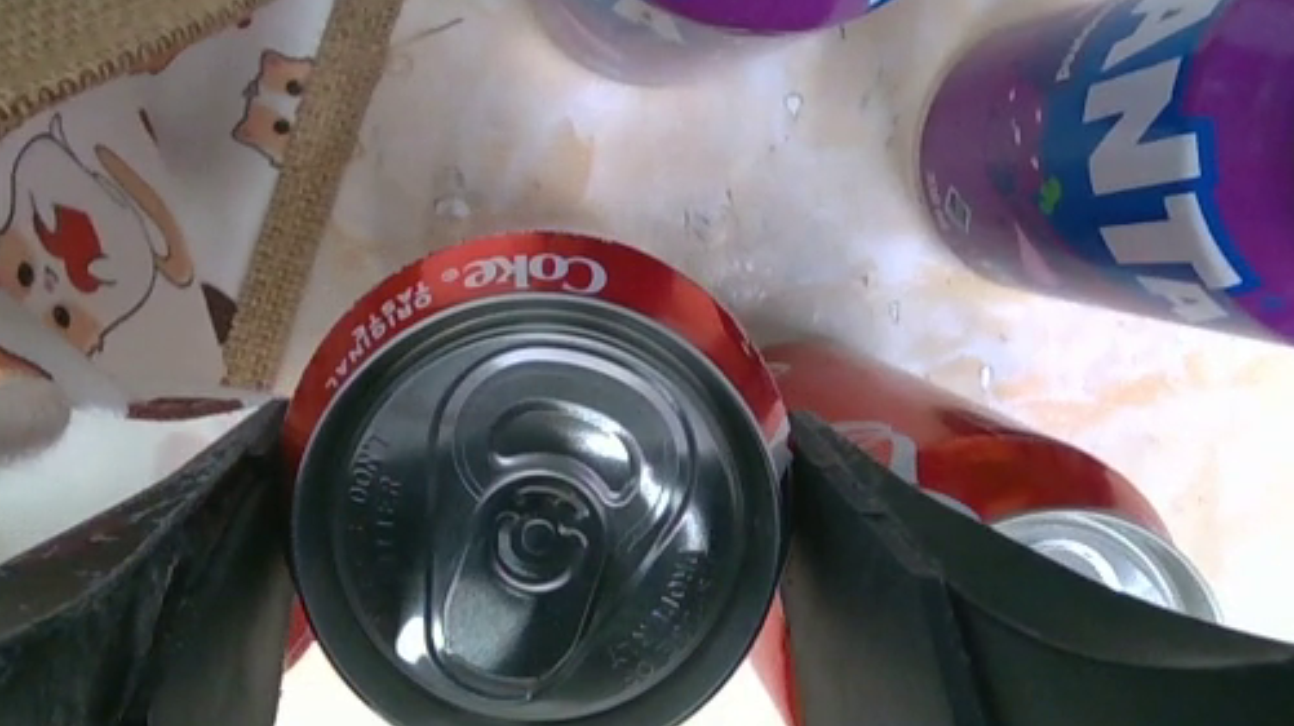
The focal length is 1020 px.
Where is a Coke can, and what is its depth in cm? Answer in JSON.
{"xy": [535, 430], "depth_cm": 11.5}
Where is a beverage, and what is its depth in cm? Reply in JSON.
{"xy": [1173, 151], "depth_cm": 15.1}
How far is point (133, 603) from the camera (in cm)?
8.1
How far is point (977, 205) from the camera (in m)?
0.214
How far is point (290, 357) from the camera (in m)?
0.236
